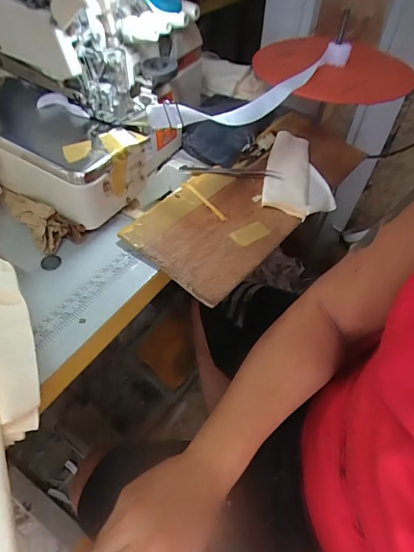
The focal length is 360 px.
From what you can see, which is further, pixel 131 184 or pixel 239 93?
pixel 239 93

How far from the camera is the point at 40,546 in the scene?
0.796 metres

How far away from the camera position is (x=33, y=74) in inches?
16.90

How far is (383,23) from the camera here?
81.7cm

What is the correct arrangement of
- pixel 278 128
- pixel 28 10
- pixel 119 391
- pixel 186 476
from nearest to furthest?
pixel 186 476 → pixel 28 10 → pixel 278 128 → pixel 119 391

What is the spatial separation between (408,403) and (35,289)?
0.364 meters

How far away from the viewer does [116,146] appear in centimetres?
40.0

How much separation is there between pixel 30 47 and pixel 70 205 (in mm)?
168

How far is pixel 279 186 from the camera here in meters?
0.521

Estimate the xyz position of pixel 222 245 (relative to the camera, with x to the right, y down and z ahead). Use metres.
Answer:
(0.019, -0.038, 0.443)

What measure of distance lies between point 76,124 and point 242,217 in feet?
0.760

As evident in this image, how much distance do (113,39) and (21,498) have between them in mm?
918

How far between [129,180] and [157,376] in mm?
714

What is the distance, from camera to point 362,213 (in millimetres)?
1199

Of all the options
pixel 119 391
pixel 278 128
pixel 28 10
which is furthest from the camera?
pixel 119 391

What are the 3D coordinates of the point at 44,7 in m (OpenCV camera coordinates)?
(-0.157, -0.259, 0.350)

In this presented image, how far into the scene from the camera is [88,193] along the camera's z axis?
396mm

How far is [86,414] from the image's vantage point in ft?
2.921

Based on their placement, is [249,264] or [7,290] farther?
[249,264]

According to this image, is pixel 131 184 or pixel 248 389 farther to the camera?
pixel 131 184

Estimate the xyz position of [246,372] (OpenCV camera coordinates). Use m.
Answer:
(0.042, 0.103, 0.386)

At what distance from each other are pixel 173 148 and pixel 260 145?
133mm

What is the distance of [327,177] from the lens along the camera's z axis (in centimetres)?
54.5
